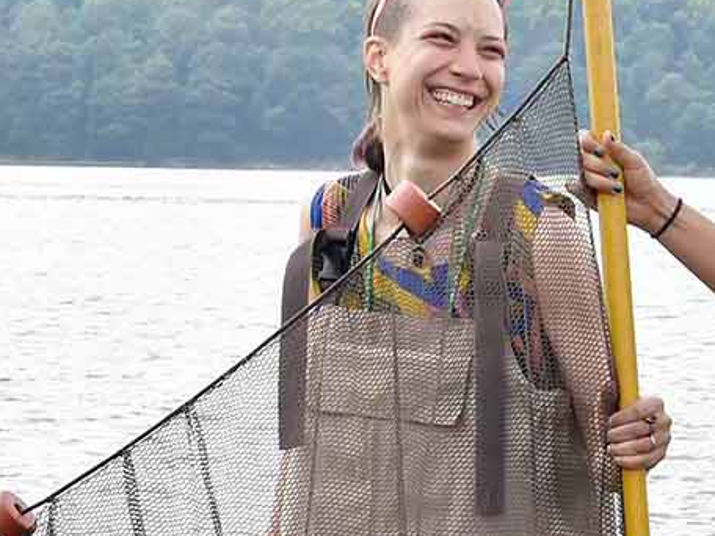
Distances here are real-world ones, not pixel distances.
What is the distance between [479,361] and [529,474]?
0.17 m

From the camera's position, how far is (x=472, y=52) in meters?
4.00

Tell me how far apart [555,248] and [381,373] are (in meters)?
0.29

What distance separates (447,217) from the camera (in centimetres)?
378

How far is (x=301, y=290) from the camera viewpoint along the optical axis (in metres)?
4.09

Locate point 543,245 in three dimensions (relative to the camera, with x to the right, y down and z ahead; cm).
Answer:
(25, -3, 382)

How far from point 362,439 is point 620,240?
0.44m

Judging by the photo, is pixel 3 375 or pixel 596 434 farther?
pixel 3 375

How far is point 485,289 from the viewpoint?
3.80 meters

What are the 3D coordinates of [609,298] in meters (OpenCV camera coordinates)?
(0.34, 0.04, 3.87)

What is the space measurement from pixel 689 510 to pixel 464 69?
49.2 feet

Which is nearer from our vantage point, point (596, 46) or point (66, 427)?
point (596, 46)

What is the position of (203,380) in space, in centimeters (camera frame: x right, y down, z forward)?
(-162, 118, 2988)

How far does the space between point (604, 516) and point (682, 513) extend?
14.8 meters

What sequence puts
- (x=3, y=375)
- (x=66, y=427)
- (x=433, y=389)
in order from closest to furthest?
(x=433, y=389)
(x=66, y=427)
(x=3, y=375)

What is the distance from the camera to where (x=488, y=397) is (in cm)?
380

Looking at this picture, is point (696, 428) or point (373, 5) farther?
point (696, 428)

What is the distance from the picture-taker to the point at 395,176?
13.4ft

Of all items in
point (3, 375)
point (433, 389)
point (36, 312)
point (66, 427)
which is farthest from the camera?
point (36, 312)

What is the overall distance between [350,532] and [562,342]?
0.38 metres

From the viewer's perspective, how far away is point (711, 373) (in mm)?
32754

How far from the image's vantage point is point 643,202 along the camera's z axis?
397cm

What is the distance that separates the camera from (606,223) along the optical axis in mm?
3881
